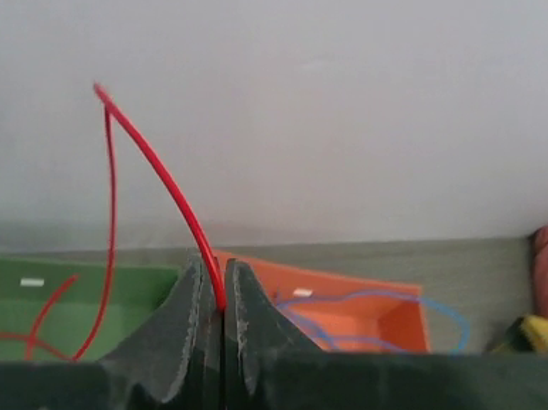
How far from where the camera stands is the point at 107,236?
1.314 ft

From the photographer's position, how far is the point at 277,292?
431 mm

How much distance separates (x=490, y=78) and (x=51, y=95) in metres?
0.25

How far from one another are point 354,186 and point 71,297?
0.725ft

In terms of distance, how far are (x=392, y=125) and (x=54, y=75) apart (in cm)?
21.0

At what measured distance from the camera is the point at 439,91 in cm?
34.5

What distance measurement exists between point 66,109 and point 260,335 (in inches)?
8.75

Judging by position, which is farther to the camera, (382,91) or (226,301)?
(382,91)

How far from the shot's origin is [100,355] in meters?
0.38

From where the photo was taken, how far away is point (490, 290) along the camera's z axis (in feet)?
1.90

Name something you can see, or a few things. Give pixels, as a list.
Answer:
- red cable (161,173)

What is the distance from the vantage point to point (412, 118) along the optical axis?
0.36 meters

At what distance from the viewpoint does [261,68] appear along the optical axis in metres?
0.28

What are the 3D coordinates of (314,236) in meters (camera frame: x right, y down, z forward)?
(0.035, 0.028, 0.495)

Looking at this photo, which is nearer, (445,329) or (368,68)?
(368,68)

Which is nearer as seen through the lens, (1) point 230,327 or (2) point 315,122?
(1) point 230,327

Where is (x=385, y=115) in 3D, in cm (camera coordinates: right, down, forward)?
(6.9, -5.5, 35.2)

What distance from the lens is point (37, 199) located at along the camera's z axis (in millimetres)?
336
